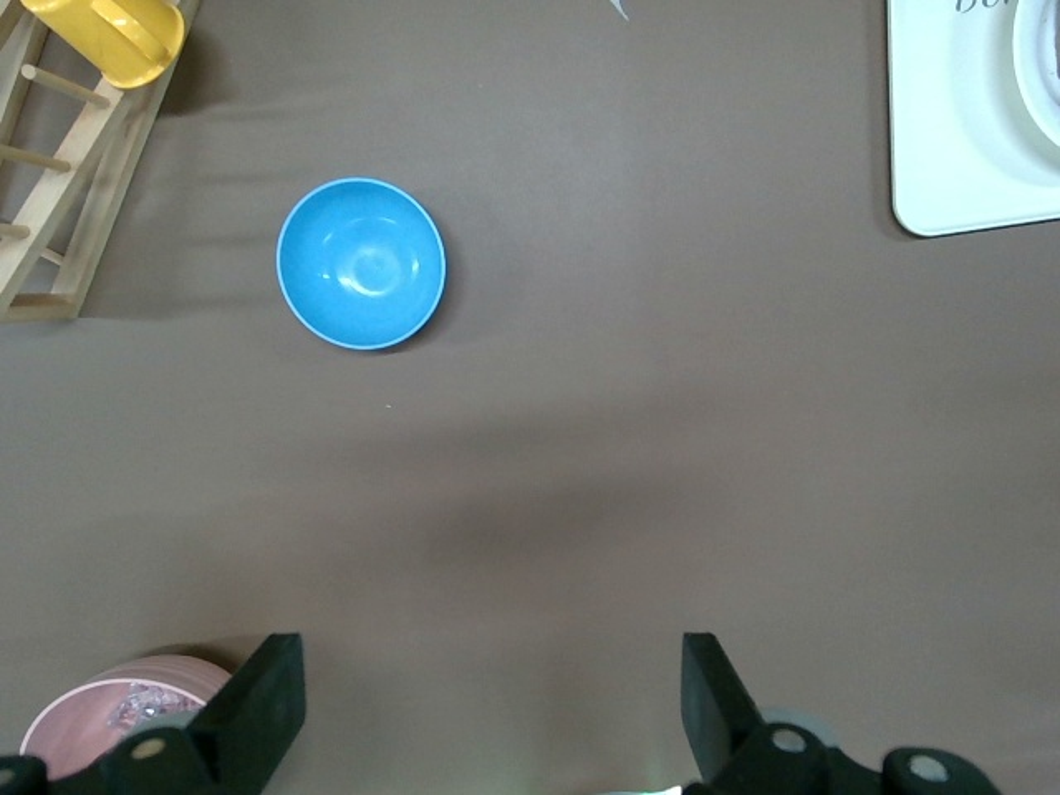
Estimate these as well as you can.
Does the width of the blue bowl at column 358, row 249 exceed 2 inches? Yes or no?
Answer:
Yes
